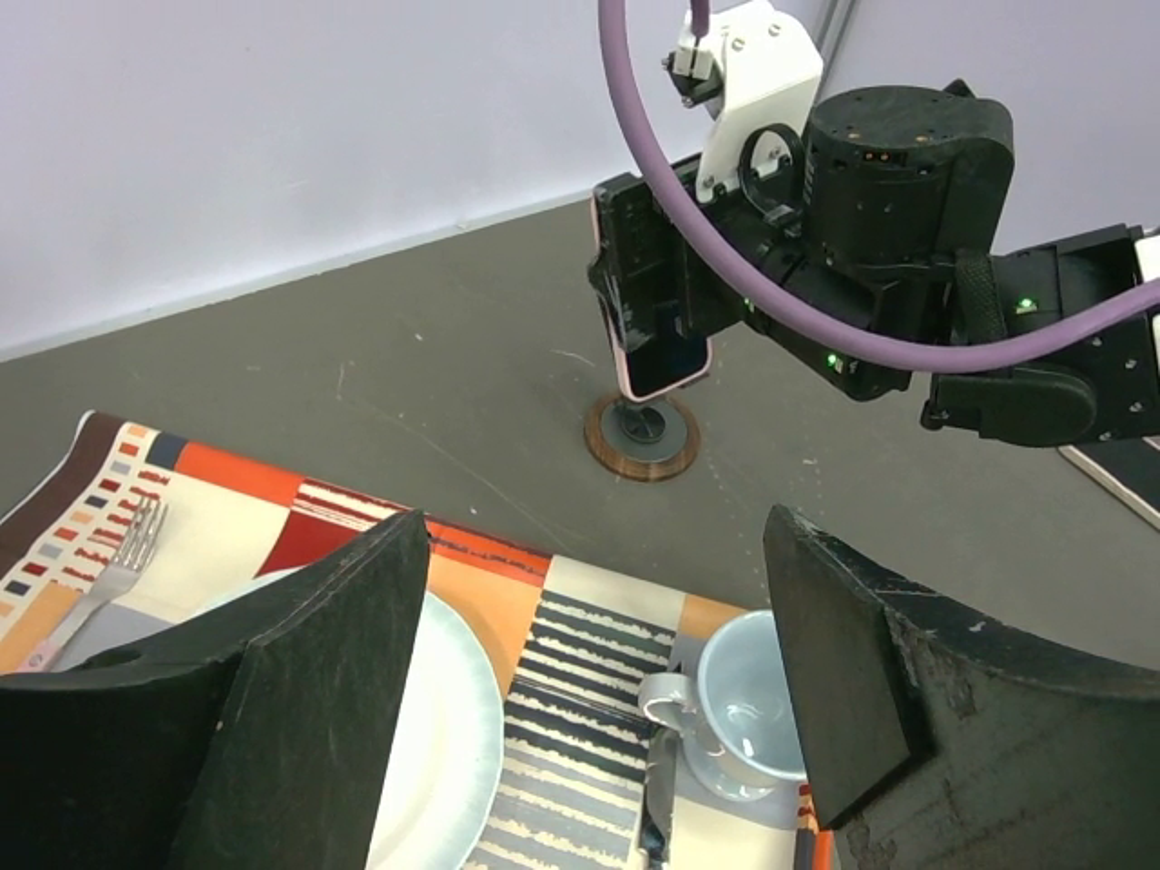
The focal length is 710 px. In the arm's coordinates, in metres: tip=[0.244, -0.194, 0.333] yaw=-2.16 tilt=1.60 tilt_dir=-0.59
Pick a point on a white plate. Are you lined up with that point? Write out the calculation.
White plate: pixel (444, 765)
Spot straight below the gripper: (535, 851)
Offset right in the picture: about -0.052 m
Offset up in the picture: about 0.035 m
Picture right, in the arm's axes = (cos(yaw), sin(yaw)) = (cos(-2.16), sin(-2.16)) = (-0.556, -0.831)
Picture up, in the arm's axes = (-sin(yaw), cos(yaw)) = (0.831, -0.556)
Move = offset right * picture right + offset up * picture up = -0.052 * (-0.556, -0.831) + 0.035 * (0.831, -0.556) = (0.058, 0.024) m
Goal = tip + move = (0.244, -0.194) + (0.058, 0.024) = (0.302, -0.170) m
Length of the move = sqrt(0.058^2 + 0.024^2) = 0.063 m
Lined up (within 0.02 m)? 0.063 >= 0.02, so no
